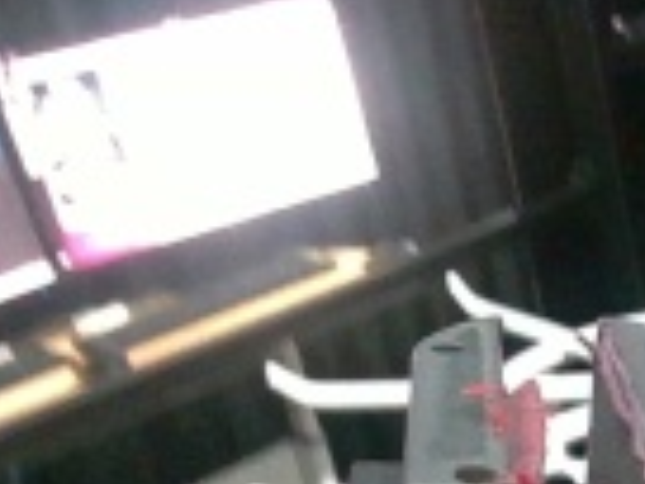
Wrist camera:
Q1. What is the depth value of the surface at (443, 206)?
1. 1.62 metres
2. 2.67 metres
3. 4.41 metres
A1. 2. 2.67 metres

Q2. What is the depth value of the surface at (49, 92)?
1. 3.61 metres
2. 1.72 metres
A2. 2. 1.72 metres

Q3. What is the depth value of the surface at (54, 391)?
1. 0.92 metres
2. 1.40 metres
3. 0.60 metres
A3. 2. 1.40 metres

